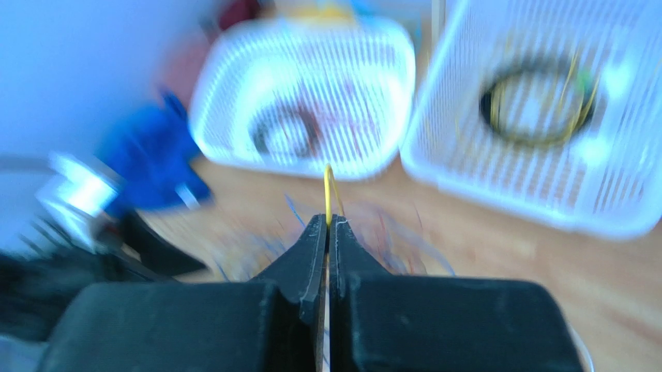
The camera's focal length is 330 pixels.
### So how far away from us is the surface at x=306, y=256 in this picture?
~96 mm

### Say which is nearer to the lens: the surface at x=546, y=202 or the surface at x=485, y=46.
the surface at x=546, y=202

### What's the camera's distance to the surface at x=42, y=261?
~299 mm

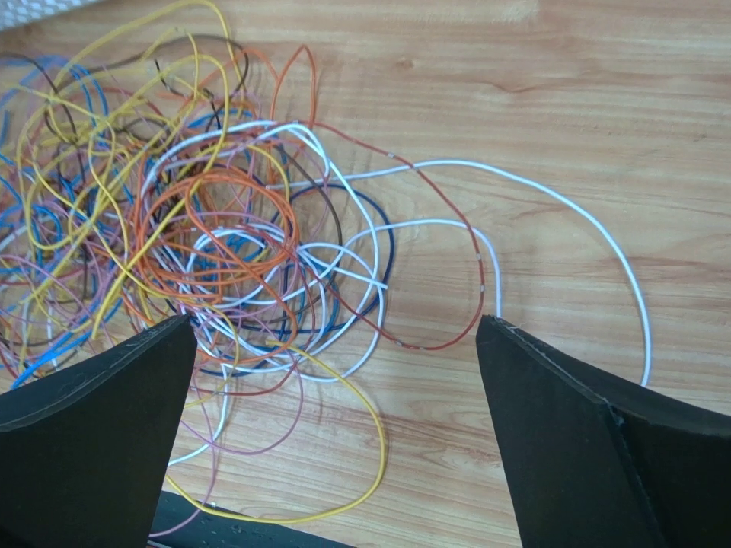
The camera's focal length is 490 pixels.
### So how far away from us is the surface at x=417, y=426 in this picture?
~251 mm

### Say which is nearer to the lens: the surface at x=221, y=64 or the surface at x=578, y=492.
the surface at x=578, y=492

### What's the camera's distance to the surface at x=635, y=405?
~82 mm

